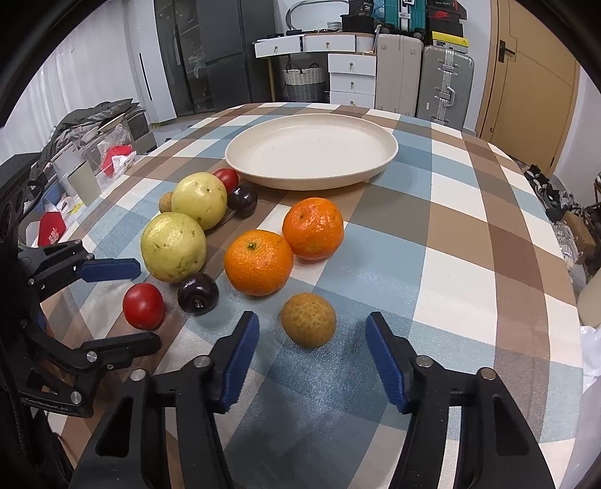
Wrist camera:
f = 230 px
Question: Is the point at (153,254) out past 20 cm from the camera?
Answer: no

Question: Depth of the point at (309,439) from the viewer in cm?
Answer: around 9.7 cm

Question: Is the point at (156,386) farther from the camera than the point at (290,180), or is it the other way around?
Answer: the point at (290,180)

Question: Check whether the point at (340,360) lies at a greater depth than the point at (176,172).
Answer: no

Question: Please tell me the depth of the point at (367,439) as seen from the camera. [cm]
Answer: around 9.5 cm

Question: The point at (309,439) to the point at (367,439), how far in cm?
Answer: around 3.2 cm

